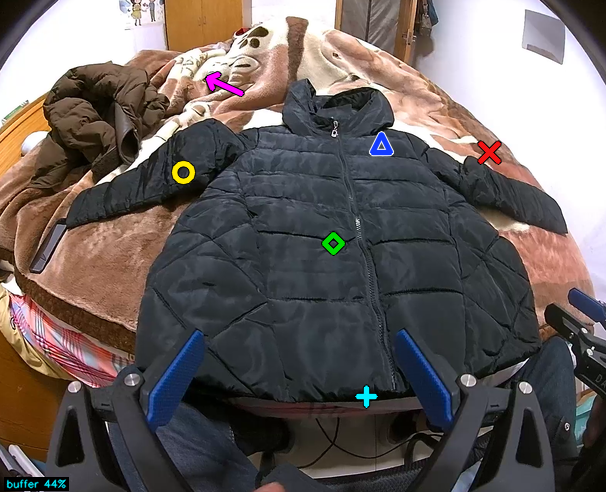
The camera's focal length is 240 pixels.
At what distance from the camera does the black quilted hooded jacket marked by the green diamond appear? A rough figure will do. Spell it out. two hundred eighty-four millimetres
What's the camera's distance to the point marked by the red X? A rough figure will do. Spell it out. five hundred twenty-seven millimetres
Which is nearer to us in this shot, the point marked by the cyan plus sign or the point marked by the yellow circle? the point marked by the cyan plus sign
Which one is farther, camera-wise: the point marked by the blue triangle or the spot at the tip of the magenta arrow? the spot at the tip of the magenta arrow
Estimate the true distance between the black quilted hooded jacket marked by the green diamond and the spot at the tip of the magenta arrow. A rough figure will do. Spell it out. seven hundred eighty-six millimetres
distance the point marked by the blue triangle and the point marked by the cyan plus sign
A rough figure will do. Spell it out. four hundred sixty-two millimetres
